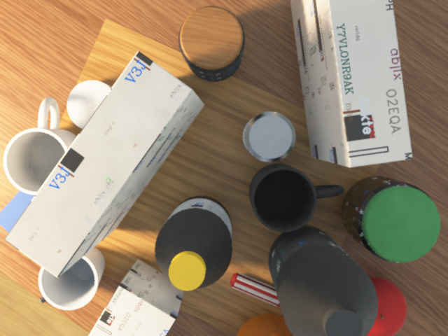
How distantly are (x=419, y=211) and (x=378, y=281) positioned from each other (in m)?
0.135

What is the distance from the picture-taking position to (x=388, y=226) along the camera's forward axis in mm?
755

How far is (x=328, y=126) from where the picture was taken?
0.700m

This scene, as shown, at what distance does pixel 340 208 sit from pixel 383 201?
0.467ft

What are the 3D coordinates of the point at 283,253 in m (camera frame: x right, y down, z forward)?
(0.064, 0.092, 0.785)

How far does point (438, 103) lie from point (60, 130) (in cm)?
45.8

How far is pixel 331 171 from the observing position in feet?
2.923

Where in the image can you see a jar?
(212,43)

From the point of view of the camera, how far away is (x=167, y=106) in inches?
23.02

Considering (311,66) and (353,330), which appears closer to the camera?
(353,330)

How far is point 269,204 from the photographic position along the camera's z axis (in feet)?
2.918

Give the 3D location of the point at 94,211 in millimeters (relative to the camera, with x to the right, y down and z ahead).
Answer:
(-105, 36, 589)

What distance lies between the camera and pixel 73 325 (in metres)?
1.679

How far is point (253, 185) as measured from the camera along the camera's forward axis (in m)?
0.823

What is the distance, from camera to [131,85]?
0.584 metres

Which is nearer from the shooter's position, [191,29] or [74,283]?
[191,29]

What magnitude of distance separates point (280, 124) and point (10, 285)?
1119 millimetres

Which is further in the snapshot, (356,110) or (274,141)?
(274,141)
